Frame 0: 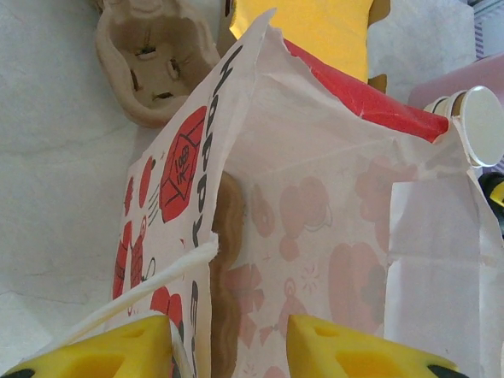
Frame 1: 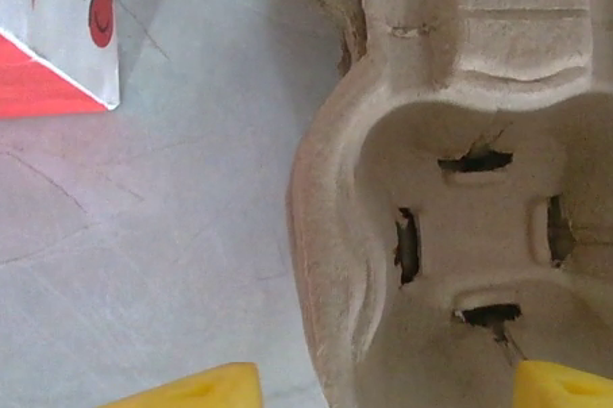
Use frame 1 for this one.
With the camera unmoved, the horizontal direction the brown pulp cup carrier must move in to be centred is left.
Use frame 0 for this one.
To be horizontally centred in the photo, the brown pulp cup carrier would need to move right.
